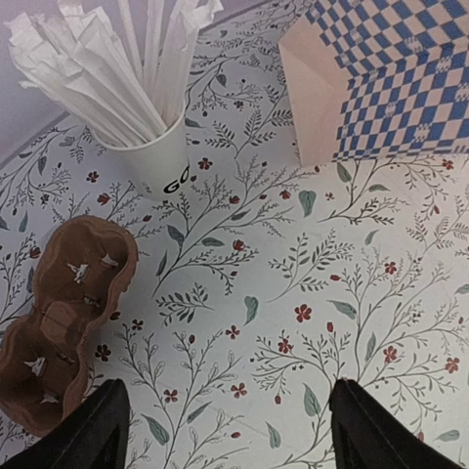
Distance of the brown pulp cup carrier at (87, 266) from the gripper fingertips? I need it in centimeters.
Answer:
Approximately 28.5 centimeters.
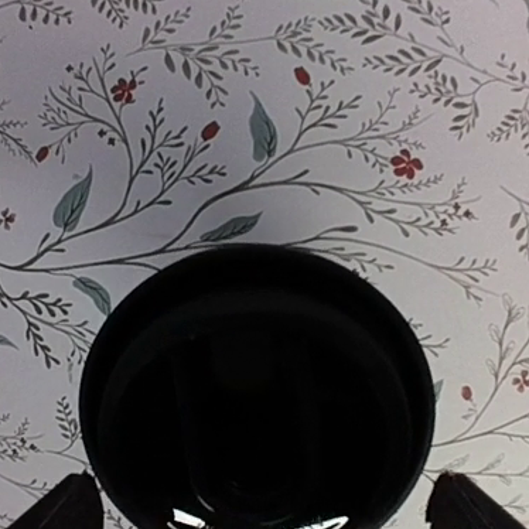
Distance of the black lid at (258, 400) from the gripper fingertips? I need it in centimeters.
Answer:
Approximately 2.2 centimeters.
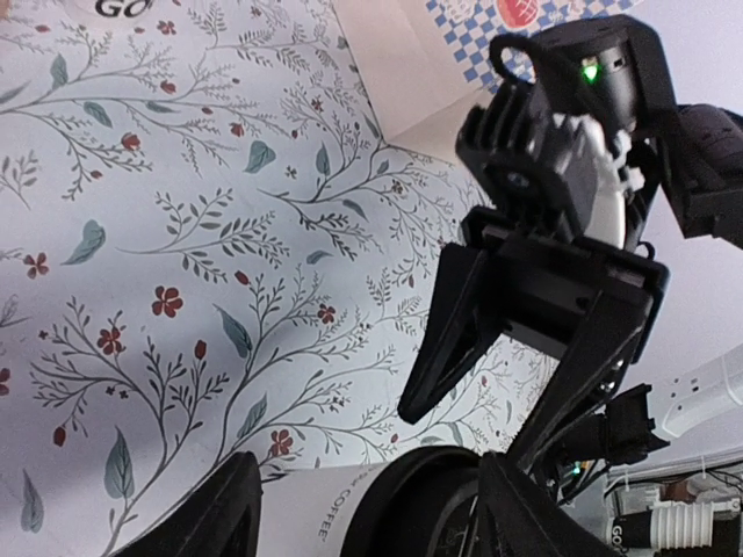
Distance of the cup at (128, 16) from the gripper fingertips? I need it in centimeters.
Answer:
Approximately 27.6 centimeters.
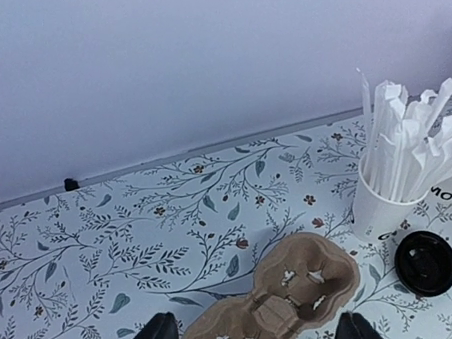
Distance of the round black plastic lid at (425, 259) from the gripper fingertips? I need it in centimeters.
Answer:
Approximately 38.8 centimeters.
